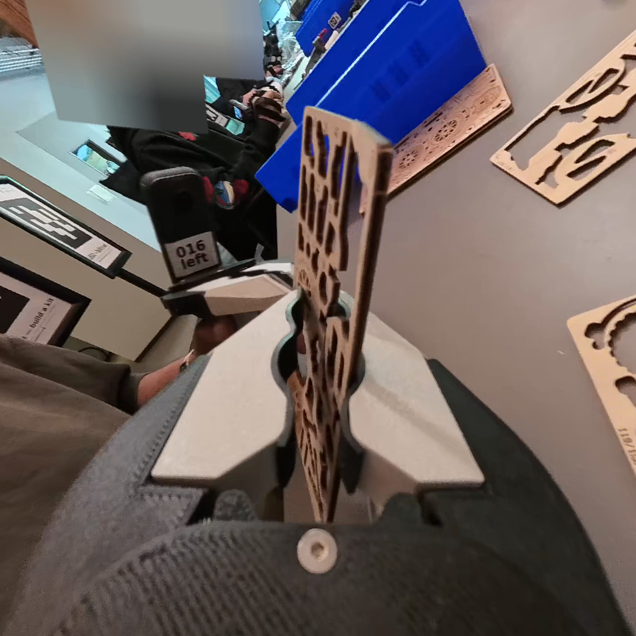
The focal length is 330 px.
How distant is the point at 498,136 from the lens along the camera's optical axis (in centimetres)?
27.8

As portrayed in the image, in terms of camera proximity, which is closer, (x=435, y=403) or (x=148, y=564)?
(x=148, y=564)

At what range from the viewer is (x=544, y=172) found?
0.221 meters

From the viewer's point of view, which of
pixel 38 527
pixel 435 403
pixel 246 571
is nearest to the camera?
pixel 246 571

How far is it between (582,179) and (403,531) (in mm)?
234

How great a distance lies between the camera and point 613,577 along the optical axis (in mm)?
116

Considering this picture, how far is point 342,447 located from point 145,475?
0.135 ft

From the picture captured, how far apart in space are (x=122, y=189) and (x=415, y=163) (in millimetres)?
1072

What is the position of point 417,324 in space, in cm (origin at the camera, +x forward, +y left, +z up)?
(24.4, -7.3, -0.5)

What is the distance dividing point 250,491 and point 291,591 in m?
0.025

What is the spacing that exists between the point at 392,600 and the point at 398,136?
17.27 inches

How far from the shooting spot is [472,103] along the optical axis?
32.0 cm

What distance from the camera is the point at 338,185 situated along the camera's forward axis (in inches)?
3.71

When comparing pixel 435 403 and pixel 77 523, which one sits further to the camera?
pixel 435 403

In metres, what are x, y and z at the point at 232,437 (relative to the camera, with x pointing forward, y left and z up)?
(0.071, 0.018, -0.026)

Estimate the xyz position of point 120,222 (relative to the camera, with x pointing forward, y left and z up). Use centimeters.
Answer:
(383.0, 224.9, 109.2)

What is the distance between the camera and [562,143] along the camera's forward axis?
22.2 centimetres

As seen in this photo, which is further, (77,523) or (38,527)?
(38,527)

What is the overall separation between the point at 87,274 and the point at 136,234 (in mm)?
690

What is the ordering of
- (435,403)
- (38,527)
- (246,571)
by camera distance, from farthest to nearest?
(38,527), (435,403), (246,571)

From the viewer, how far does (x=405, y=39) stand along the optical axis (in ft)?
1.031

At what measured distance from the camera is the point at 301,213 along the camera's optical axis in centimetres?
14.1

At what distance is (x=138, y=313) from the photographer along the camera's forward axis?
3.967 metres
